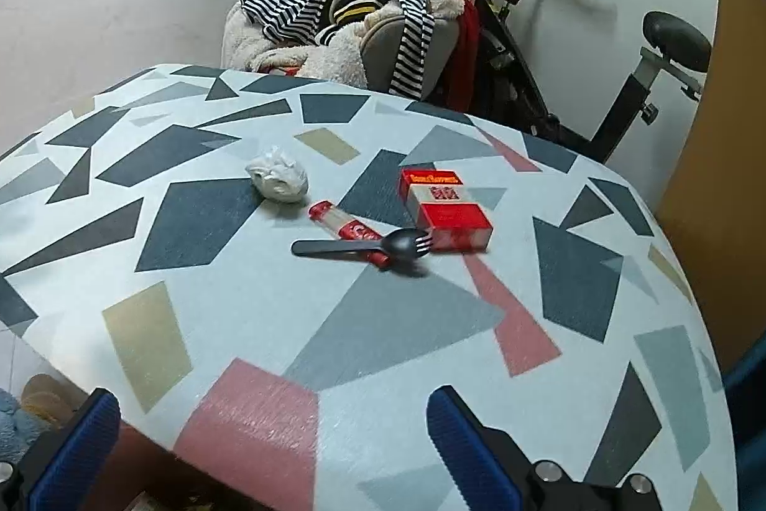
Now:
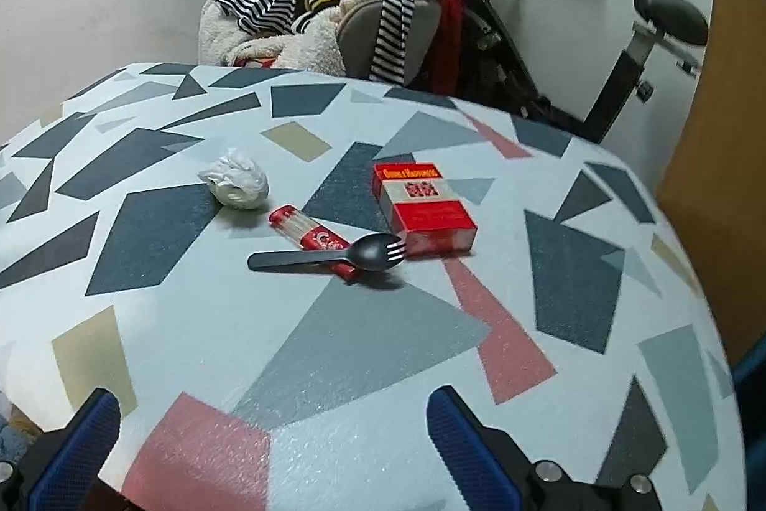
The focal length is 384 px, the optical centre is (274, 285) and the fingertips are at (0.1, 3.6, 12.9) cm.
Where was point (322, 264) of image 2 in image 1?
[358, 252]
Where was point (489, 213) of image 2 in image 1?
[502, 218]
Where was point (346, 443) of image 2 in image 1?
[385, 404]
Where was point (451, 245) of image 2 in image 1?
[470, 243]
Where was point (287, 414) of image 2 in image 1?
[333, 378]
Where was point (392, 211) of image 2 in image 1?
[419, 210]
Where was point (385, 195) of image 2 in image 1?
[413, 196]
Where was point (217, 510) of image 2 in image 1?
[269, 463]
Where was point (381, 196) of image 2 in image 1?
[408, 198]
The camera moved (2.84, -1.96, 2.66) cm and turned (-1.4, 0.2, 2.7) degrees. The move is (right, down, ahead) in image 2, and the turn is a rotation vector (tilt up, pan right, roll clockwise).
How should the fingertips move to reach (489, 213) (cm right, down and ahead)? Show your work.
In image 1: (502, 218)
Lens distortion: too large to triangulate
Estimated depth ≈ 28.6 cm
Right of the camera ≈ 18.3 cm
Down from the camera ≈ -6.2 cm
From the fingertips = (right, down, depth) - fingertips = (18.3, -6.2, 28.6) - (0.1, 3.6, 12.9) = (18.2, -9.8, 15.7) cm
Between the fingers? no
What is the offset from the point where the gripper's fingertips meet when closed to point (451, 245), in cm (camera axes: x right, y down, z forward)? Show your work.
In image 1: (470, 243)
Lens distortion: too large to triangulate
Estimated depth ≈ 25.2 cm
Right of the camera ≈ 12.6 cm
Down from the camera ≈ -2.9 cm
From the fingertips = (right, down, depth) - fingertips = (12.6, -2.9, 25.2) - (0.1, 3.6, 12.9) = (12.5, -6.5, 12.3) cm
Between the fingers? no
